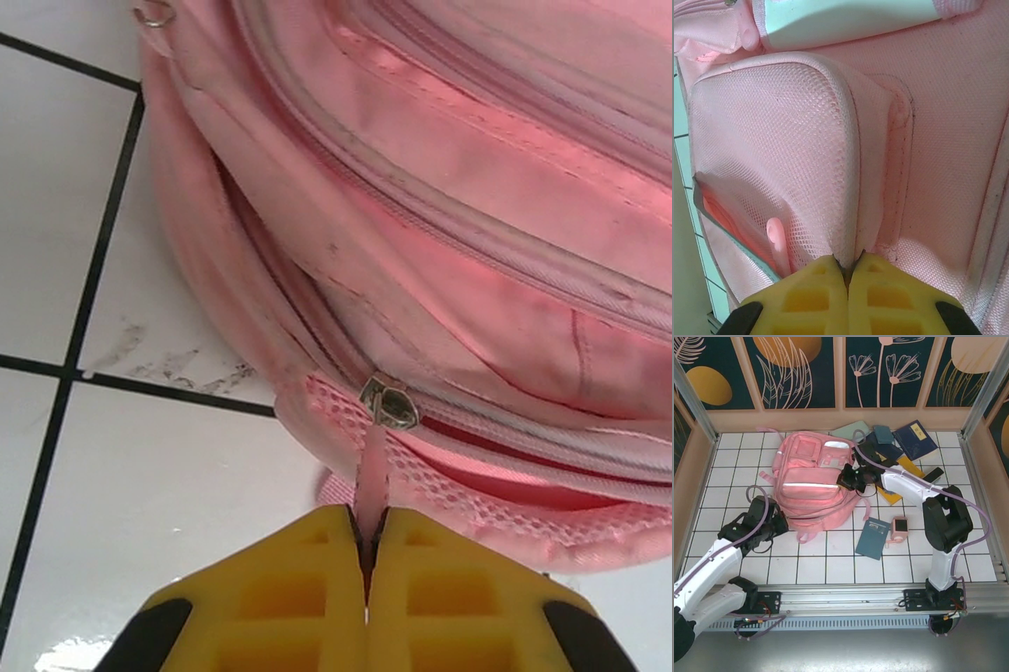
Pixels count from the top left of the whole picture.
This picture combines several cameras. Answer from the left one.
Guess how far point <416, 93> is from the lens. (Unit: centimetres) Roughly is fine. Tell me briefly. Answer: Measured from the camera, point <416, 93> is 15cm away.
is the camera less than 12cm away from point <160, 370> Answer: no
Work out how far point <231, 64> is from the camera's viewpoint. (Unit: centimetres) Roughly is fine. Tell me briefly. Answer: In this image, the depth of point <231, 64> is roughly 14cm.
How much more distant than point <500, 586> is point <38, 61>? (Unit: centimetres) Roughly is fine. Use a full sentence. Answer: Point <38, 61> is more remote from the camera than point <500, 586> by 12cm.
Find the real distance, not the image one, between point <60, 598> and point <105, 471>. (Unit: centimetres) Roughly is fine. Tell me briefly. Answer: A string stretched from point <60, 598> to point <105, 471> would measure 4cm.
Tell me how far into the scene point <60, 598> sits, measured from the camera. (Unit: centimetres) Roughly is fine. Tell me briefly. Answer: Judging by eye, point <60, 598> is 17cm from the camera.
Distance between point <416, 93> and point <231, 64> please
(Unit: centimetres) Roughly is fine. Tell me briefly. Answer: The real-world distance between point <416, 93> and point <231, 64> is approximately 5cm.
